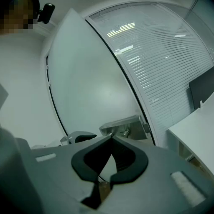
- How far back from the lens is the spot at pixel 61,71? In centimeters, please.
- Roughly 59.0 cm.
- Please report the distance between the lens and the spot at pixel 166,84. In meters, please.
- Roughly 0.326 m.
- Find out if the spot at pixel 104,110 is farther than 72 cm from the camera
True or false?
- False.
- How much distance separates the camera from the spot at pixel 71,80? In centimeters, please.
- Roughly 55.9 cm.
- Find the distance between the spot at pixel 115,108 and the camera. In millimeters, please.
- Roughly 476 mm.
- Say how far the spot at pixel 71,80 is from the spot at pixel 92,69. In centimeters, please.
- Roughly 25.6 cm.
